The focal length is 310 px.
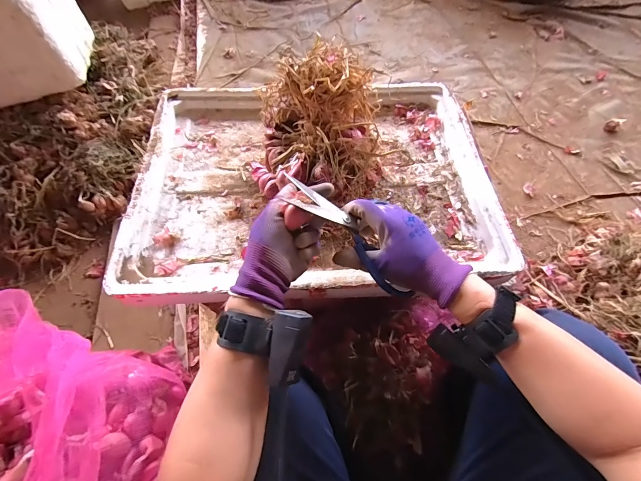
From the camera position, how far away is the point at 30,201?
89.2cm

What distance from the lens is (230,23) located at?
1.342 m

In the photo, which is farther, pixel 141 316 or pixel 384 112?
pixel 141 316

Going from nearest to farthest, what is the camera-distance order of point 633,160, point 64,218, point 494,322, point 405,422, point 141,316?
point 494,322 → point 405,422 → point 141,316 → point 64,218 → point 633,160

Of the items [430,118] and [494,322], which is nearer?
[494,322]

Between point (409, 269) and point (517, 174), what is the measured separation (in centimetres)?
84.9

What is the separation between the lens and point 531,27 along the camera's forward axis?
128.2 centimetres

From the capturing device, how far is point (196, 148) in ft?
1.822

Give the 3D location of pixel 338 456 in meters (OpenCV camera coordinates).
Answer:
(0.023, 0.270, 0.382)

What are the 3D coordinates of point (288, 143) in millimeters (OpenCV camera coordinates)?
(-48, -147, 464)

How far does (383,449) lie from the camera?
47.7cm

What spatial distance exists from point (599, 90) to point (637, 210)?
19.78 inches

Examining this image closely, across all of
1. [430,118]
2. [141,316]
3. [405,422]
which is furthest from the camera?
[141,316]

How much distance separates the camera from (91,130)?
967 millimetres

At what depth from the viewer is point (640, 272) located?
28.37 inches

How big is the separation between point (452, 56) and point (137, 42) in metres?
1.293

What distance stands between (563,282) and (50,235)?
4.711ft

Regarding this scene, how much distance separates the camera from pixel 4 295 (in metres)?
0.286

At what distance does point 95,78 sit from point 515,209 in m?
1.479

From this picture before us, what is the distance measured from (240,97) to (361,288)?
1.442ft

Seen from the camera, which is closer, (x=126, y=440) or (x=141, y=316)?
(x=126, y=440)

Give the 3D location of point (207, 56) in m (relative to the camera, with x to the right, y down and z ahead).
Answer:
(-0.460, -0.751, 1.246)

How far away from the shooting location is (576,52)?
121.1 centimetres
